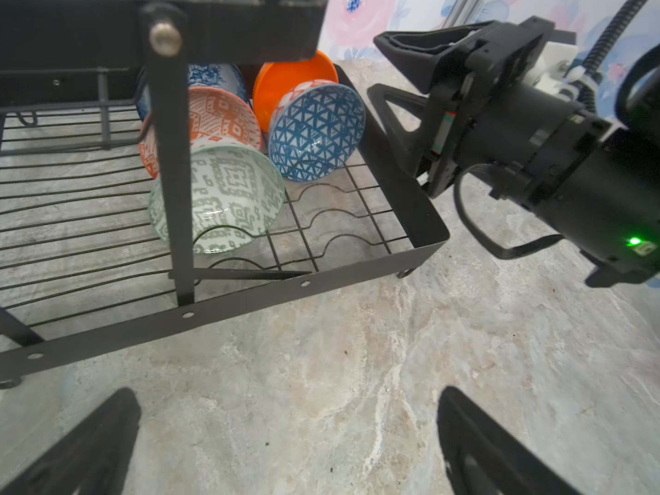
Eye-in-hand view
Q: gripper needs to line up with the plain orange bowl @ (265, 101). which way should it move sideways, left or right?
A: left
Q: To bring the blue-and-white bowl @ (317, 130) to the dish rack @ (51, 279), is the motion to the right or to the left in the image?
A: left
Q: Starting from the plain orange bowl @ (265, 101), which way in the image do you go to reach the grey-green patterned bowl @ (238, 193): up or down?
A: down
